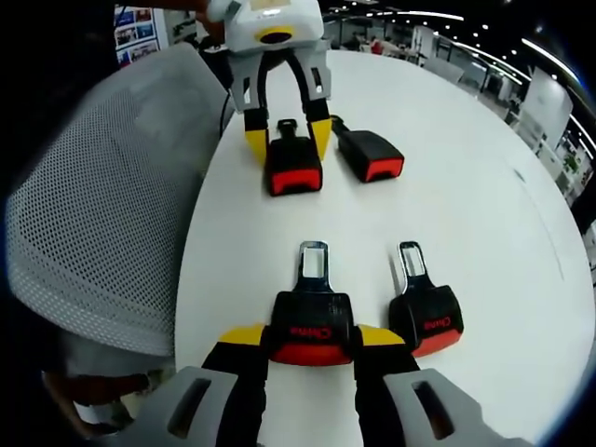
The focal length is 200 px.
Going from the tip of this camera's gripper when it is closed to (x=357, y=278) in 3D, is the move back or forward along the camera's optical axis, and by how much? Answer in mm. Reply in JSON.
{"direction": "forward", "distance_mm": 24}

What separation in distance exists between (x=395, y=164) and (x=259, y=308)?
0.607 feet

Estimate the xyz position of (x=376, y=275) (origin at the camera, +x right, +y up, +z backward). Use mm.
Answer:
(59, -36, -150)

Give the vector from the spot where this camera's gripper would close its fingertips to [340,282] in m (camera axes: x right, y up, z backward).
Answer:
(0.024, 0.021, -0.023)

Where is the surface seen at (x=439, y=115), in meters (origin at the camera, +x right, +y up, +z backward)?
(0.328, 0.281, -0.335)

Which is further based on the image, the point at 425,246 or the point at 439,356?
the point at 425,246

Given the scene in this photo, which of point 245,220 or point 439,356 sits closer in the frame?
point 439,356

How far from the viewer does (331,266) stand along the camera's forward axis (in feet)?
0.509

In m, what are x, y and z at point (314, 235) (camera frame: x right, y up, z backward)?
(0.009, -0.004, -0.171)

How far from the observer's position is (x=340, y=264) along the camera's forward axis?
156mm

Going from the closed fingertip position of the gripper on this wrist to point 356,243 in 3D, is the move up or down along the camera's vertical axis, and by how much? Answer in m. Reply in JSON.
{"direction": "up", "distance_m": 0.050}

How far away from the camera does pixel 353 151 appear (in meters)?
0.193

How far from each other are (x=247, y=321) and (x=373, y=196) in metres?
0.166

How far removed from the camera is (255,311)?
138 millimetres

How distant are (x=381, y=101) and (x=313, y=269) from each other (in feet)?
1.325

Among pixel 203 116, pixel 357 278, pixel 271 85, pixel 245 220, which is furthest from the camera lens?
pixel 271 85

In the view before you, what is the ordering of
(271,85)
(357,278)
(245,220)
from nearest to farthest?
1. (357,278)
2. (245,220)
3. (271,85)

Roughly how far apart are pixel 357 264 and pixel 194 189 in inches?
9.29

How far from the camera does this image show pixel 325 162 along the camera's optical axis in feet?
0.727

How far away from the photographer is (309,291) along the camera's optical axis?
0.131 metres

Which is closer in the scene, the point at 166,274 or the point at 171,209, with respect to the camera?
the point at 166,274

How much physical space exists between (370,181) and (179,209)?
0.224 metres

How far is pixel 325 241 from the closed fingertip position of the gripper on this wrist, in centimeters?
6.8

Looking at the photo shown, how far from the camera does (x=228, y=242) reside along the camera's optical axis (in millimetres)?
169

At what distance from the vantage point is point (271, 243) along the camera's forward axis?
16.8cm

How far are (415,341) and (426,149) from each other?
272 millimetres

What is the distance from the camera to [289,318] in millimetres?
109
